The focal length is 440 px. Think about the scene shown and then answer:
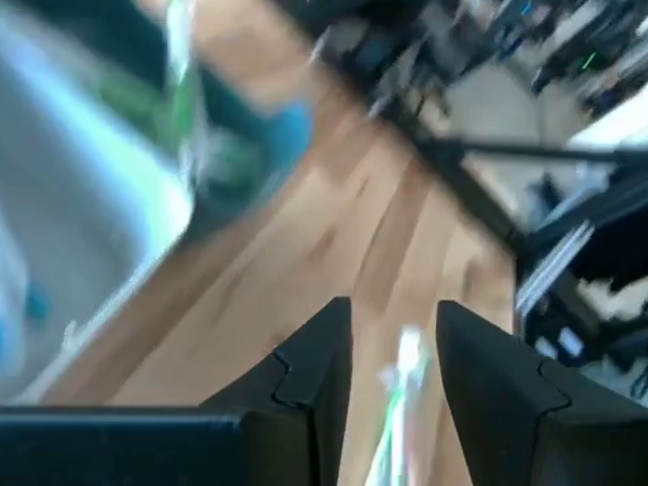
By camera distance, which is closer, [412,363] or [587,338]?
[412,363]

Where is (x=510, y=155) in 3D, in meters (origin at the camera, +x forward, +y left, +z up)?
(0.572, -0.251, 0.117)

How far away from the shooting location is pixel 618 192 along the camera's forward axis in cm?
54.5

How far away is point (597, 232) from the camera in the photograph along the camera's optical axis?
61.1cm

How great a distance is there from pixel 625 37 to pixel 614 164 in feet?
3.835

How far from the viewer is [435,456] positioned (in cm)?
34.9

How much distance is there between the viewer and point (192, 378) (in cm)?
26.0

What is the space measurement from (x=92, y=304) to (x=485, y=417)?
0.227m

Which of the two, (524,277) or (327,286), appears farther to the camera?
(524,277)

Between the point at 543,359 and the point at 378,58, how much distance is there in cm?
57.1

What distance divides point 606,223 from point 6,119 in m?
0.646

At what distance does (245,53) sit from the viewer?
18.31 inches

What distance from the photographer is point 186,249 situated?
30.2 centimetres

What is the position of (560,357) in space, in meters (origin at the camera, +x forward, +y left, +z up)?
(0.698, -0.394, -0.190)

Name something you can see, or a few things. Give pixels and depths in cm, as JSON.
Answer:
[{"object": "wrapped green toothbrush", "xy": [402, 357], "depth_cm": 38.4}]

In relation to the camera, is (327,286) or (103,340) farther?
(327,286)

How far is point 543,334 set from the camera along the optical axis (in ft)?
2.252

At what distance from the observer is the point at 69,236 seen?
253 mm
